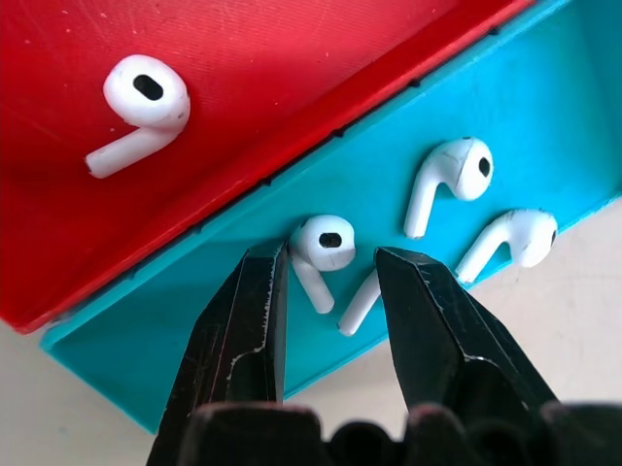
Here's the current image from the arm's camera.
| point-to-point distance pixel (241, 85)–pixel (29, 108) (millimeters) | 47 |
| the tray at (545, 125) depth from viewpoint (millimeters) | 105 |
